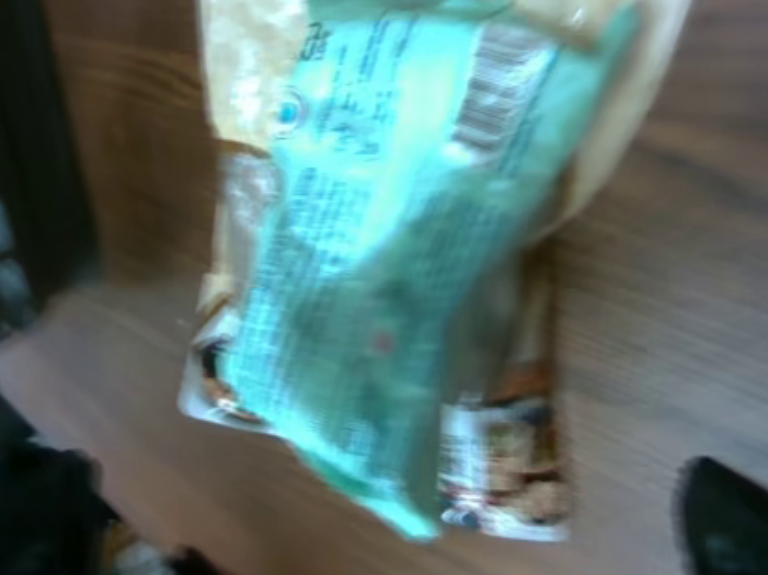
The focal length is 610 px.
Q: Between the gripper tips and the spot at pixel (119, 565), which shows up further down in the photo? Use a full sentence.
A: The spot at pixel (119, 565) is further down in the photo.
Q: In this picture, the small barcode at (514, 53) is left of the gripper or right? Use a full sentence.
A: Measured against the claw, the small barcode at (514, 53) lies right.
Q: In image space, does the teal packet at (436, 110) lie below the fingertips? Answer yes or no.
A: No.
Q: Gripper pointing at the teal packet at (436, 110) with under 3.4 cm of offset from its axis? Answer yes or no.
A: no
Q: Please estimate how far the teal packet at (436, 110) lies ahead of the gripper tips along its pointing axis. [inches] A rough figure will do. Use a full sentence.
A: Along where the gripper points, the separation between its tips and the teal packet at (436, 110) is 2 in.
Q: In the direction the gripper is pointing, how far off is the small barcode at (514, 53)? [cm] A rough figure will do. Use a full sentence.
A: The small barcode at (514, 53) lies ahead of the gripper tips, along the gripper axis, by 5 cm.
